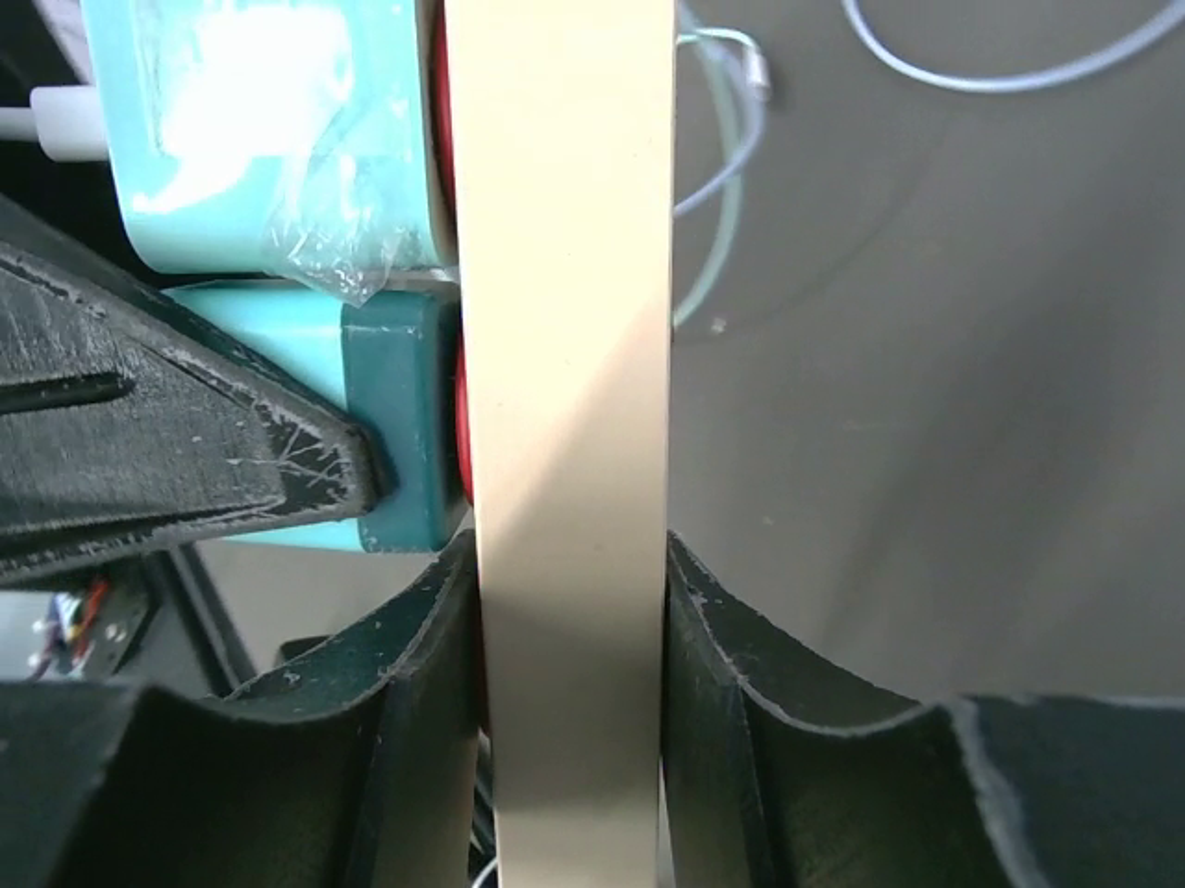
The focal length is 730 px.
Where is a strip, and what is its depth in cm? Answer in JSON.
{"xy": [567, 276], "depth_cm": 9.3}
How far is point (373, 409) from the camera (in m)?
0.102
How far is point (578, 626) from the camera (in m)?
0.109
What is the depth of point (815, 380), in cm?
25.2
